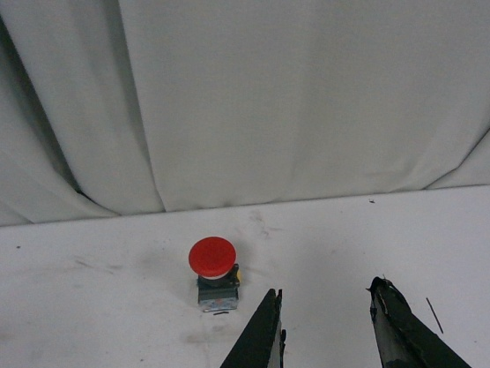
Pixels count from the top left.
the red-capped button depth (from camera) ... 29 centimeters
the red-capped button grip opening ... 4 centimeters
